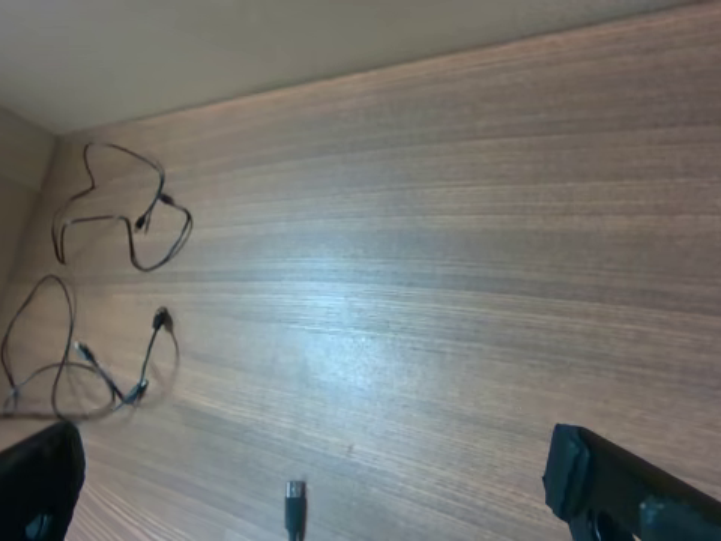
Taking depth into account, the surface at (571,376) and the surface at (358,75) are 36.5cm apart.
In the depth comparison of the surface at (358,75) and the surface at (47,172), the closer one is the surface at (358,75).
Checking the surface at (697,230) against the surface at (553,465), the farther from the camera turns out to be the surface at (697,230).
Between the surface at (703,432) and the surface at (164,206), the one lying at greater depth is the surface at (164,206).
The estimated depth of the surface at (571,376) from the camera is 34.7cm.
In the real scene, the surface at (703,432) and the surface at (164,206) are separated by 59.6cm, point to point.
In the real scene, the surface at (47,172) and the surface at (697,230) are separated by 94.0cm, point to point.
